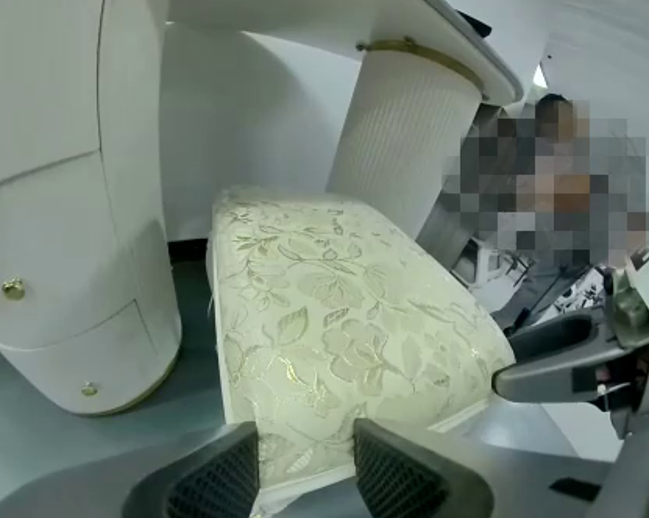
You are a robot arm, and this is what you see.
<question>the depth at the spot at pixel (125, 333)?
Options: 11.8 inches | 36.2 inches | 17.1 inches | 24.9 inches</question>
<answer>11.8 inches</answer>
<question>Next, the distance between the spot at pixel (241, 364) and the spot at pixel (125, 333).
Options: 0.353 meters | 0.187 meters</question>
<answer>0.353 meters</answer>
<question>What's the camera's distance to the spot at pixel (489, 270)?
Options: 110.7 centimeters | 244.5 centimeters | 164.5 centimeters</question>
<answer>110.7 centimeters</answer>
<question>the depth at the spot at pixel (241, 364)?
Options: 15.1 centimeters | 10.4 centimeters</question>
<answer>10.4 centimeters</answer>
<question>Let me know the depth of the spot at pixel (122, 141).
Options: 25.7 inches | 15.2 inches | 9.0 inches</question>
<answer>9.0 inches</answer>
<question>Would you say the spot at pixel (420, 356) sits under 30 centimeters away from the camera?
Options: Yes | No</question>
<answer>Yes</answer>
